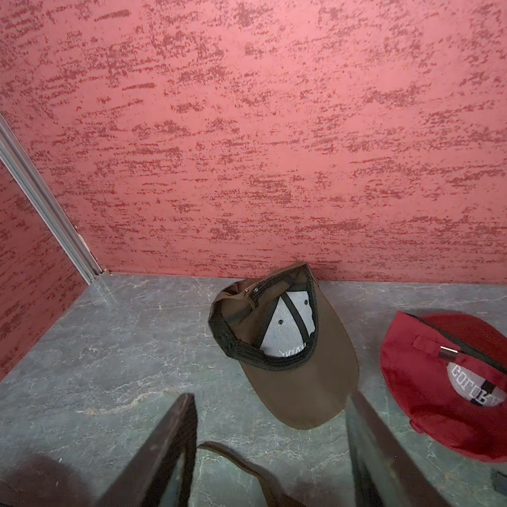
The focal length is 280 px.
> If a line-scan sensor read this frame column by column starting from the left edge, which would it capture first, the upturned red cap near <475, 395> or the brown strap near <233, 460>?
A) the upturned red cap
B) the brown strap
B)
> Told to pick the object farther left in the photo, which should the robot choose: the olive cap near <286, 350> or the upturned red cap near <475, 395>?
A) the upturned red cap
B) the olive cap
B)
> To keep clear of the brown strap near <233, 460>, should the operator jog the gripper to the left or right, as seen in the camera image?
A) left
B) right
B)
